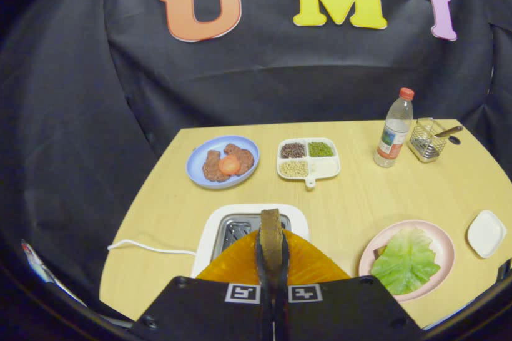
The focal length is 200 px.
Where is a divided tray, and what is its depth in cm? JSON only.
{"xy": [309, 158], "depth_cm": 50.6}
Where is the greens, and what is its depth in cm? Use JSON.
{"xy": [404, 260], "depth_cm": 23.6}
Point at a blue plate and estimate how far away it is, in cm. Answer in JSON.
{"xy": [198, 160], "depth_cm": 52.8}
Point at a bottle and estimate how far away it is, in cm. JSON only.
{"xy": [394, 129], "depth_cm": 41.0}
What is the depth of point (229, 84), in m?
0.706
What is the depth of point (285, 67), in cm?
67.8
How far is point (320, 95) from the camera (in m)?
0.749
